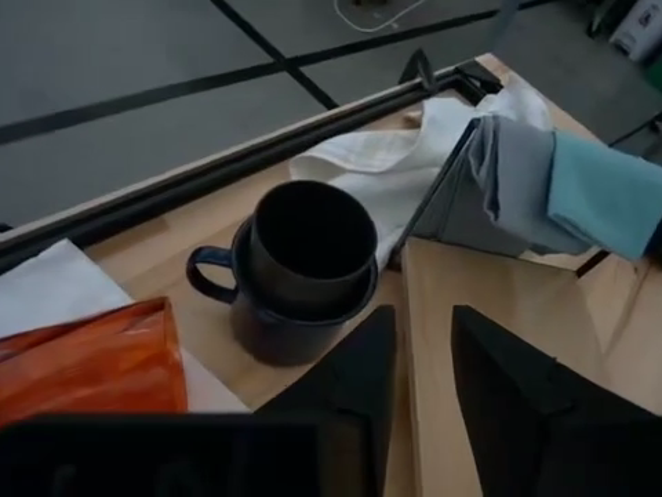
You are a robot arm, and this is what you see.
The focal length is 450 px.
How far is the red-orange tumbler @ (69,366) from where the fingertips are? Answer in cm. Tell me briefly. I estimate 22.1 cm.
